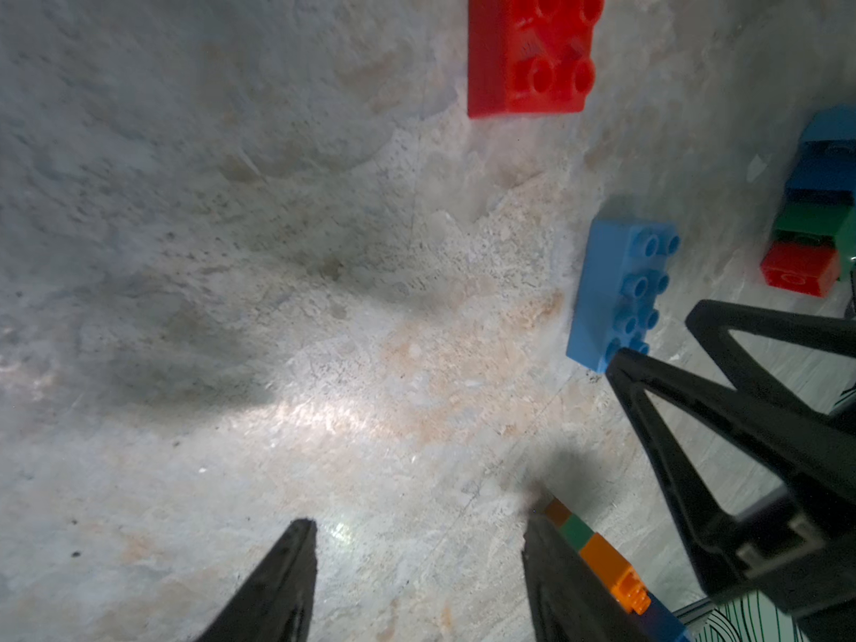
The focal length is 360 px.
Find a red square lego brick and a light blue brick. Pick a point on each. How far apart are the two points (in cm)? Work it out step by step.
Red square lego brick: at (531, 68), depth ≈ 9.6 cm
Light blue brick: at (624, 279), depth ≈ 15.4 cm
Gap across the image ≈ 7.4 cm
Depth gap = 15.4 - 9.6 = 5.8 cm
Distance = √(gap across the image² + depth gap²) = √(7.4² + 5.8²) = 9.4 cm
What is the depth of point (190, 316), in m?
0.098
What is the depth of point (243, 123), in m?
0.090
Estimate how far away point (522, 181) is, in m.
0.135
